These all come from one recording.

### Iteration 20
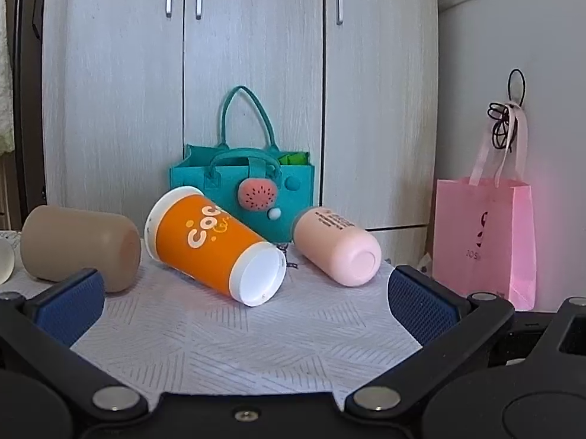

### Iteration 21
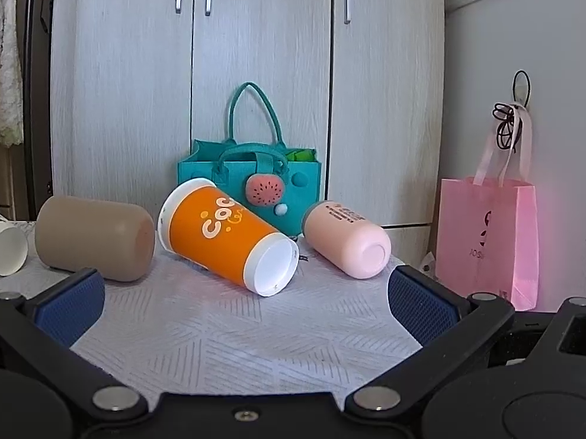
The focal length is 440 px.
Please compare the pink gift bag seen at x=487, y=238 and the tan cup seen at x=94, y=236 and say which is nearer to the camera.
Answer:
The tan cup
